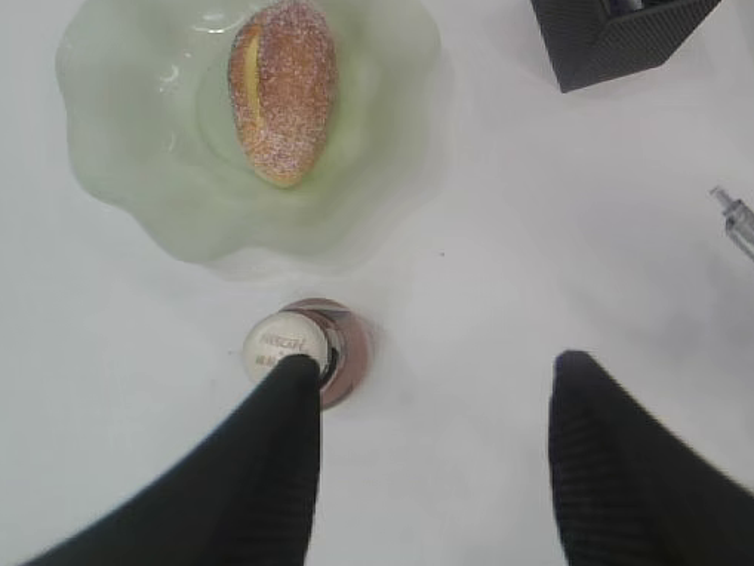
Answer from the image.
Do we move right or left to line up with the plate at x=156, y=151? left
how much left or right till im lined up with the bread
Use centimeters. No need to be exact. left 8 centimeters
How much does the wrist need to advance for the fingertips to be even with the plate in centimeters? No need to be exact. 33 centimeters
How far ahead of the fingertips, in the direction they point, is the bread in centimeters? No need to be exact. 31 centimeters
